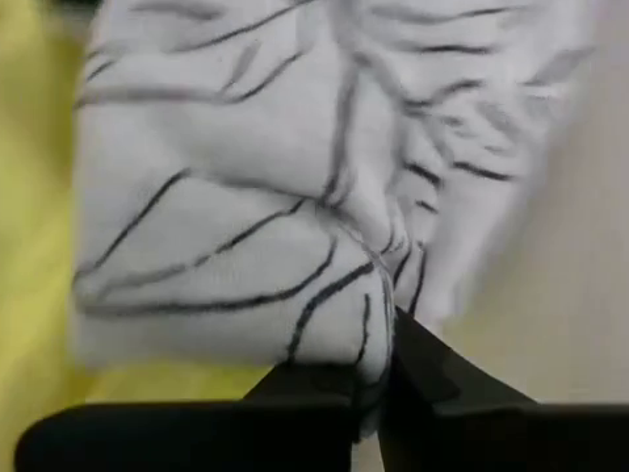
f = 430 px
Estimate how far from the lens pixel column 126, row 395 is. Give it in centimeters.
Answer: Pixel column 126, row 395 sits about 10.1 centimeters away.
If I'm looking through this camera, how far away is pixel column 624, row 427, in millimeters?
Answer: 35 millimeters.
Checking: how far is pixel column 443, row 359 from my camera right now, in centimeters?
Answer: That's 7.0 centimeters.
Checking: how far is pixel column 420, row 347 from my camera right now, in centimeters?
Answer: Maybe 7.4 centimeters.
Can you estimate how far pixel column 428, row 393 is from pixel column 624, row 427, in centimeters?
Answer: roughly 2.8 centimeters
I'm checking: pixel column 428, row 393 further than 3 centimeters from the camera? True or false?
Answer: True.
